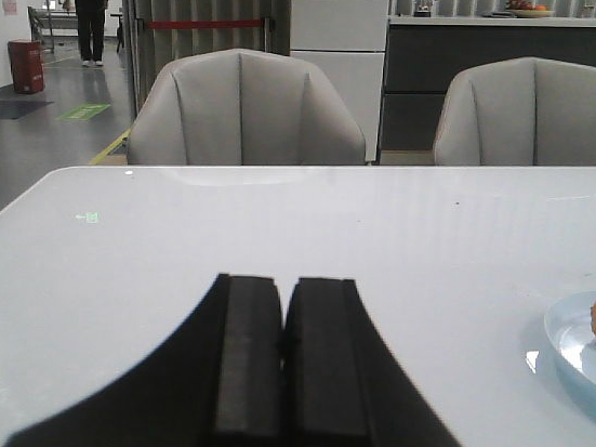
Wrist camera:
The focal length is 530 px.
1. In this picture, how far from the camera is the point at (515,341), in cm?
From where the picture was taken, the point at (515,341) is about 46.0cm away.
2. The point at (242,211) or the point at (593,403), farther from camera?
Comparing how far the point at (242,211) and the point at (593,403) are from the camera, the farther is the point at (242,211).
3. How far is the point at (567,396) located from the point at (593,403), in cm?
A straight line from the point at (567,396) to the point at (593,403) would be 1.7cm long.
